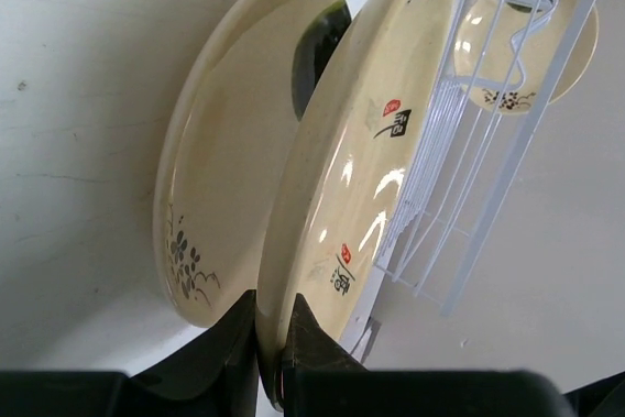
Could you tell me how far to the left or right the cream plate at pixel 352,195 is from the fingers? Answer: Roughly 3.4 centimeters right for the cream plate at pixel 352,195.
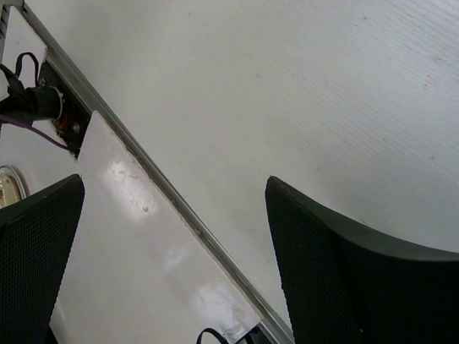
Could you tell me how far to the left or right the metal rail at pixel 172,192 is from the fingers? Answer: Roughly 1.9 centimeters left for the metal rail at pixel 172,192.
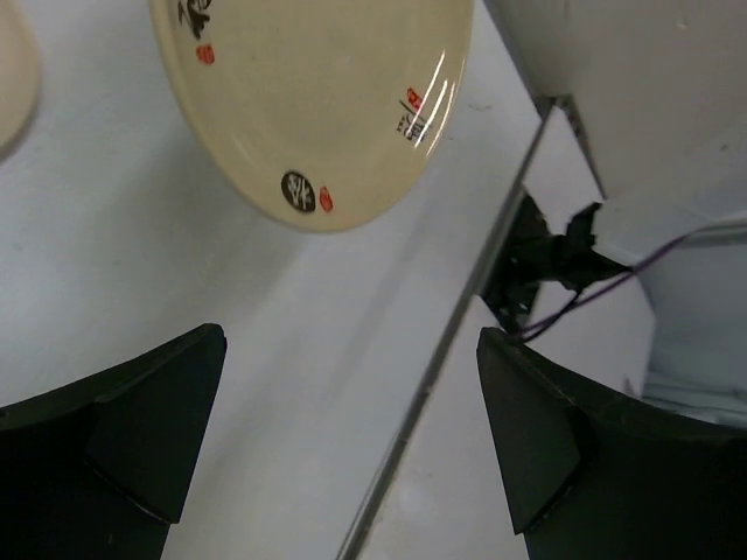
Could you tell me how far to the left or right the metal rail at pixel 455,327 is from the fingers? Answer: Roughly 11.2 centimeters right for the metal rail at pixel 455,327.
